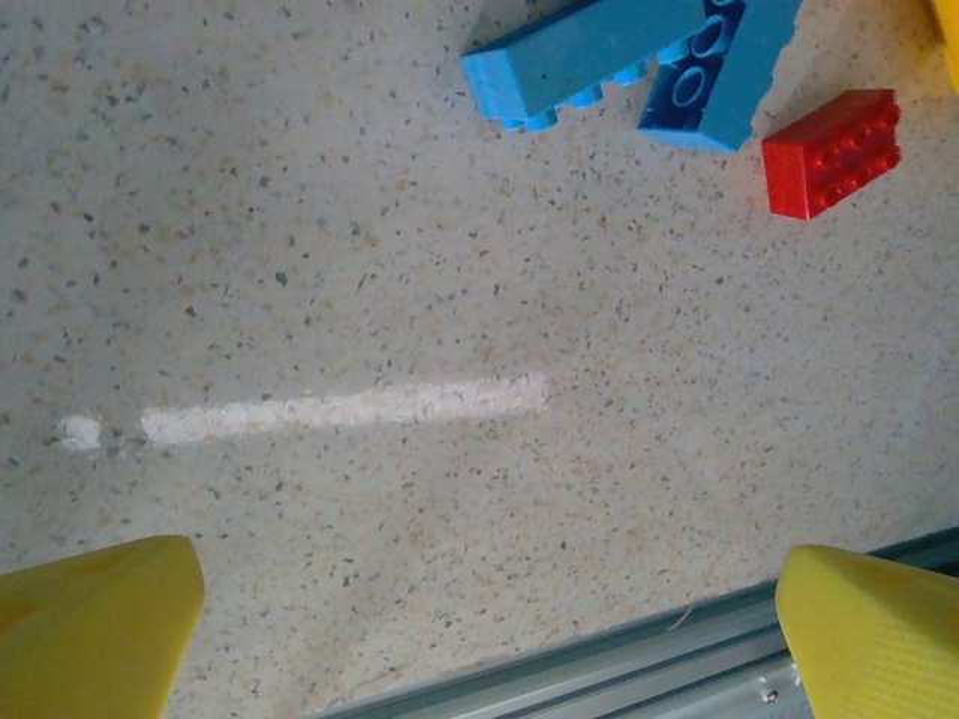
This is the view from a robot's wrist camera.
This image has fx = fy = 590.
depth at the loose red brick located at (832, 150) = 21.6 cm
the loose red brick located at (832, 150) measured width = 3.6 cm
real distance the tabletop located at (375, 270) to the loose red brick located at (832, 150) = 17.5 cm
